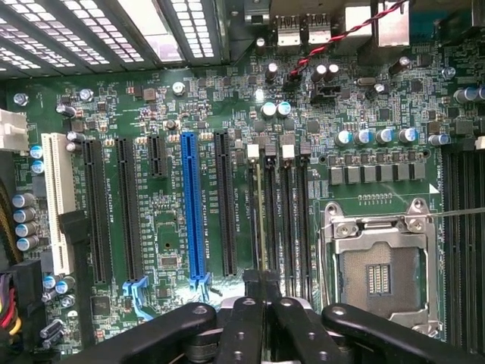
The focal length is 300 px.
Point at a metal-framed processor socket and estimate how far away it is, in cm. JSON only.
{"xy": [379, 268], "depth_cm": 19.4}
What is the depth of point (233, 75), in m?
0.19
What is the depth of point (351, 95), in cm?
19.1
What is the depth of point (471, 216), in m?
0.19
